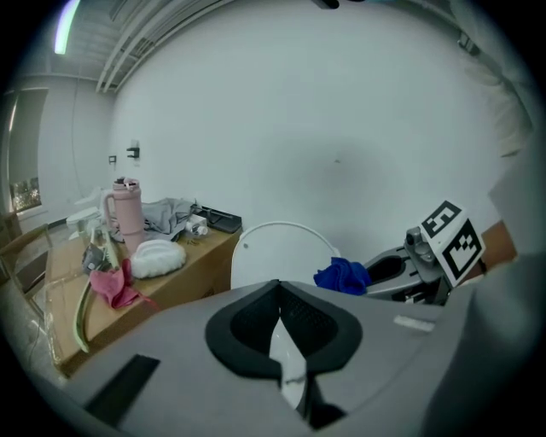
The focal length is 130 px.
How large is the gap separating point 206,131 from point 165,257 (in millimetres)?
715

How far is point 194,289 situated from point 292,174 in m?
0.62

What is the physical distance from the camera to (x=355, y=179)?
0.48m

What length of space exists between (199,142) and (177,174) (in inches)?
11.76

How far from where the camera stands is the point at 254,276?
1.408 feet

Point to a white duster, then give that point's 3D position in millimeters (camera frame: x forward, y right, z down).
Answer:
(156,257), at (287, -337, 114)

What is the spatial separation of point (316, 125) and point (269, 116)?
0.22m

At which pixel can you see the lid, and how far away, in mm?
[274,252], 391 mm

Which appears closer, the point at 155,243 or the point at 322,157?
the point at 155,243

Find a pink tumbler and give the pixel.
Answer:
[125, 208]

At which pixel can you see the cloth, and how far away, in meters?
(342, 275), 0.151 meters

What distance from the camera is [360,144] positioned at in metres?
0.44

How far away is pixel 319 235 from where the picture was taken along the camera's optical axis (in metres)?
0.34

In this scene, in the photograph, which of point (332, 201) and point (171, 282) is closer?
point (171, 282)

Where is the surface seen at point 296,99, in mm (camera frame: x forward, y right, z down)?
(459, 102, -539)

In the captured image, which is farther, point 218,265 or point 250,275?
point 218,265

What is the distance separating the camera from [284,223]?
1.205 feet

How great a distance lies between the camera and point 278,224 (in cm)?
37.3

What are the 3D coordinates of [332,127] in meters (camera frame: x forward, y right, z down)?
(0.455, 0.247, -0.384)

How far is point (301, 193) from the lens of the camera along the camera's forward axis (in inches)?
22.32

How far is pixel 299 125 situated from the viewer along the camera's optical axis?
1.614ft
